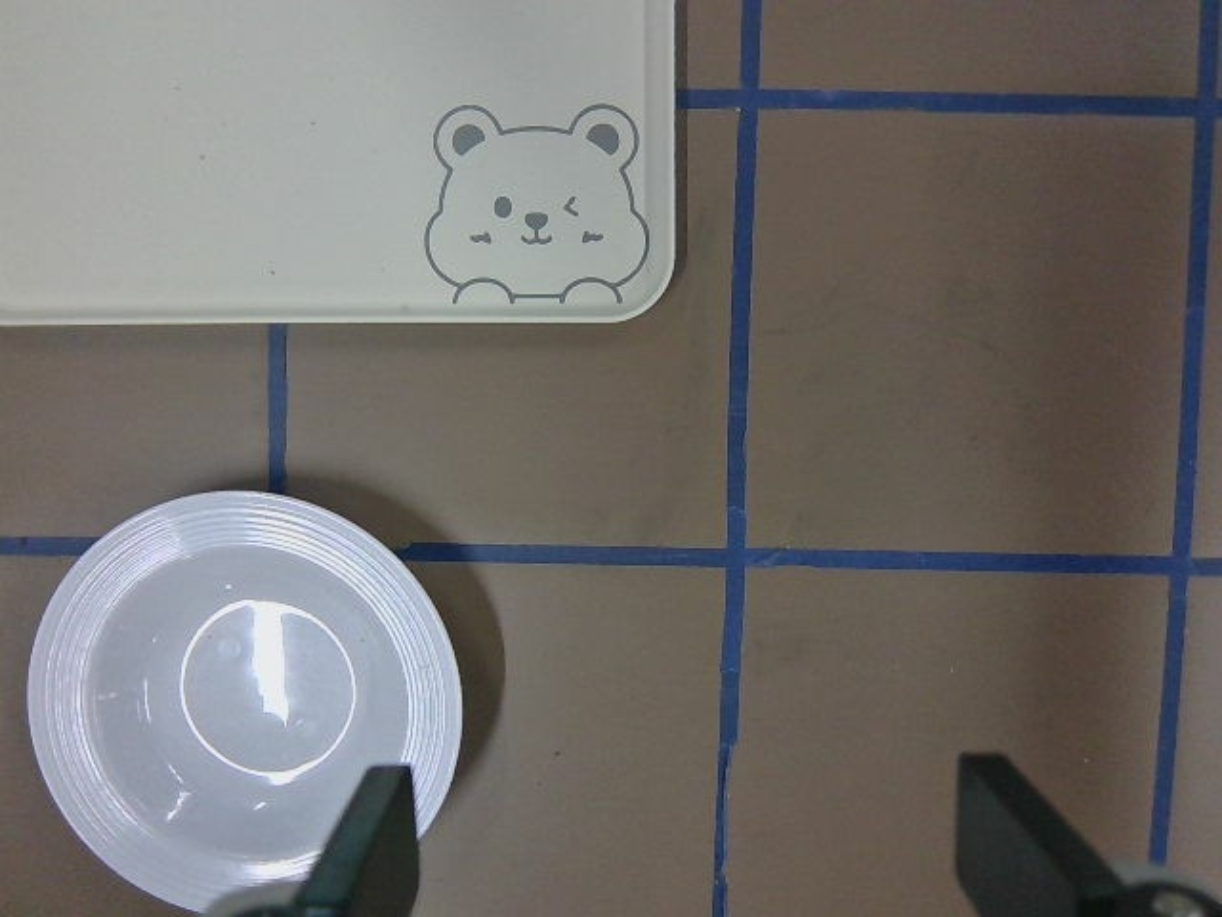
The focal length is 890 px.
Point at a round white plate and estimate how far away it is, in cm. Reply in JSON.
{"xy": [239, 654], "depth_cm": 47.2}
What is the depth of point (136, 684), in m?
0.466
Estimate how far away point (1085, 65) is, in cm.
45.3
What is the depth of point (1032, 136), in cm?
45.6
